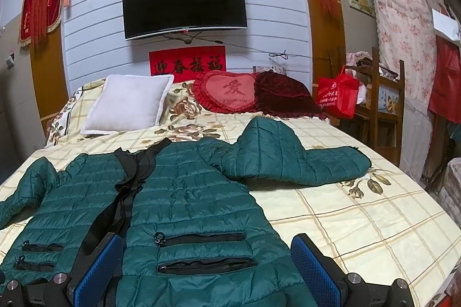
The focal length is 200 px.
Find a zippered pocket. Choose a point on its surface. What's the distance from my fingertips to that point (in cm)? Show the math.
Where the fingertips would meet: pixel (205, 233), depth: about 12.9 cm
Zippered pocket: pixel (195, 238), depth: about 24.8 cm
Forward = object depth - fingertip depth = 24.8 - 12.9 = 11.9 cm
Right of the fingertips: about -1.2 cm
Down from the fingertips: about 4.0 cm
Distance = sqrt(forward^2 + right^2 + down^2) = sqrt(11.9^2 + (-1.2)^2 + 4.0^2) = 12.6 cm
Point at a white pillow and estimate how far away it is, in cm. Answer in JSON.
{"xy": [130, 102], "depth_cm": 86.1}
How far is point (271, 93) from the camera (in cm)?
110.6
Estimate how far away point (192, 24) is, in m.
0.893
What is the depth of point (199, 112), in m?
1.116
